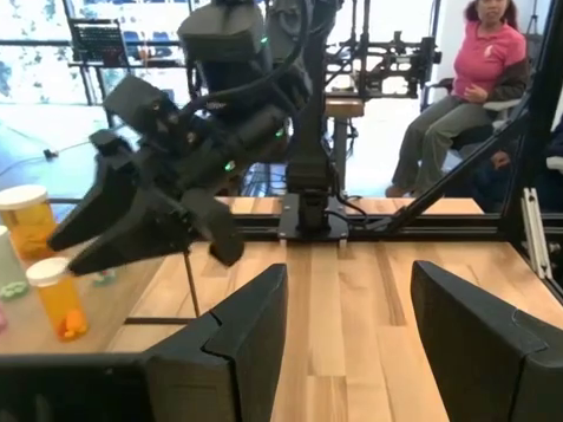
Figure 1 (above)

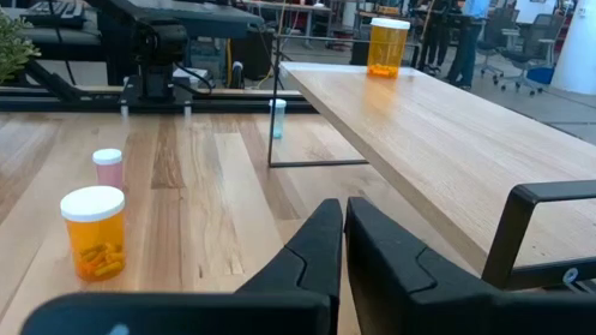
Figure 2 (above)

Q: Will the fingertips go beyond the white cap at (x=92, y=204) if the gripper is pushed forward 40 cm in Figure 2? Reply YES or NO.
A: YES
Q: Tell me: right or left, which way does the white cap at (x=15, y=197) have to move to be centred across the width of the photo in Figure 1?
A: Right
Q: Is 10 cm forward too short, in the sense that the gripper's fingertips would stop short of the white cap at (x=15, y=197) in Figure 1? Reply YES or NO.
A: YES
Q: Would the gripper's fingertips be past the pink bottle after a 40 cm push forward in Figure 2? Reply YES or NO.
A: YES
